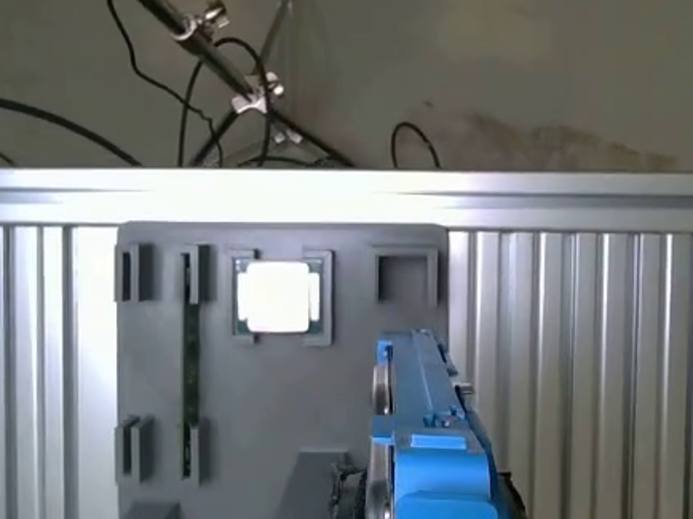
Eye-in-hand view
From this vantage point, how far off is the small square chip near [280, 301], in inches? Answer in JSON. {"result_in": 14.9}
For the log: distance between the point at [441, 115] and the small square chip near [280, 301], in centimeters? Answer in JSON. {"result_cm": 92.8}
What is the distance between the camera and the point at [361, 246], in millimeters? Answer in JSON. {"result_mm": 390}
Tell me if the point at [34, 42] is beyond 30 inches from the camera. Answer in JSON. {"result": true}
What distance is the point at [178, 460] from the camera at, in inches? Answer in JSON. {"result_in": 15.8}
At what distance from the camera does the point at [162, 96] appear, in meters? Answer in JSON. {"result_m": 1.266}
